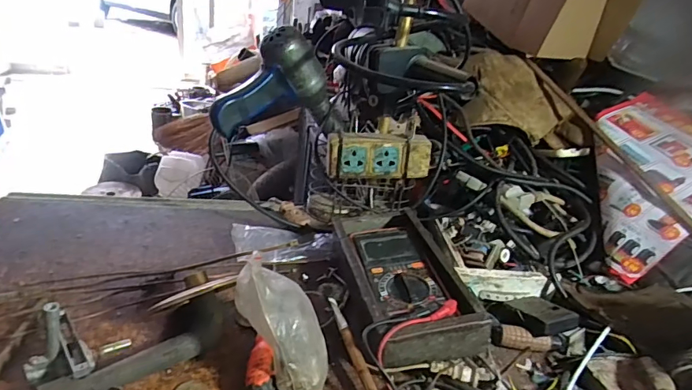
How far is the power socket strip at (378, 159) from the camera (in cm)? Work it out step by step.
Edge pixels: (327, 155), (430, 157)
Physical size ≈ 13.6 cm
Apparent size = √((430 − 327)² + (157 − 155)²) = 103 px
Focal length ≈ 460 px
Distance = focal length × physical size ÷ apparent size = 460 × 13.6 ÷ 103 = 60.7 cm
